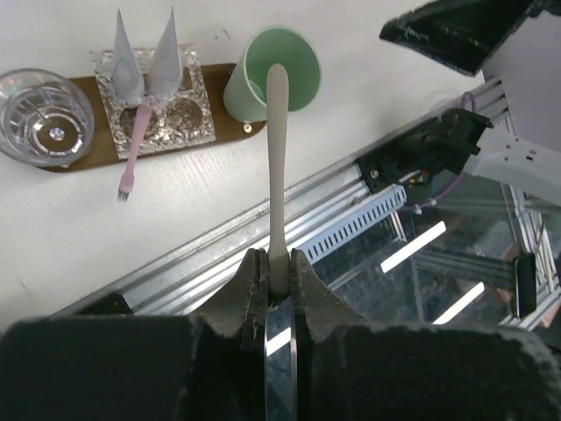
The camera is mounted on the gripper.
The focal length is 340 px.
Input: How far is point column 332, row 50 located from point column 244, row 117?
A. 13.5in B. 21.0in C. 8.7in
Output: C.
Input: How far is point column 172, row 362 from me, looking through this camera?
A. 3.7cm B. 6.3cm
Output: A.
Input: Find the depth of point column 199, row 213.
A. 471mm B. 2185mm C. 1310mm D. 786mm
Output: A.
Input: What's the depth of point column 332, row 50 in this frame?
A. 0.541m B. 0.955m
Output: A.
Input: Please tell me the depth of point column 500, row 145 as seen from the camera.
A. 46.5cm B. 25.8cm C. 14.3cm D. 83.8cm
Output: A.
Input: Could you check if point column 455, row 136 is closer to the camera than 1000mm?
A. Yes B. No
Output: A.
